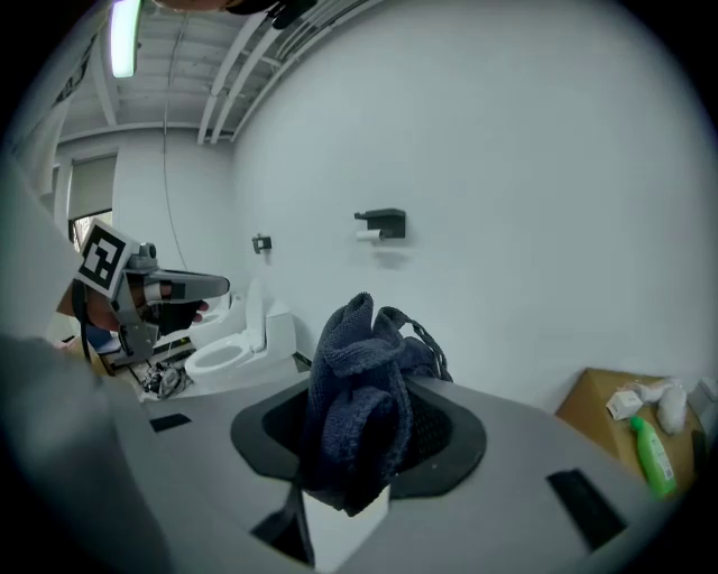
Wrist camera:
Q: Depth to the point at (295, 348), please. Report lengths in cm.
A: about 107.0 centimetres
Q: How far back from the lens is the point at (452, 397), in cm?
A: about 5.9 centimetres
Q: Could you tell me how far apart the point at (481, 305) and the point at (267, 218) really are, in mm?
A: about 1485 millimetres
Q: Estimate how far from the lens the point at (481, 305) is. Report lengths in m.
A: about 0.480 metres
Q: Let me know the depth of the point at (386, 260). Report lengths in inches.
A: about 26.3 inches
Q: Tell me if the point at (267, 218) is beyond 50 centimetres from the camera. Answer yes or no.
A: yes
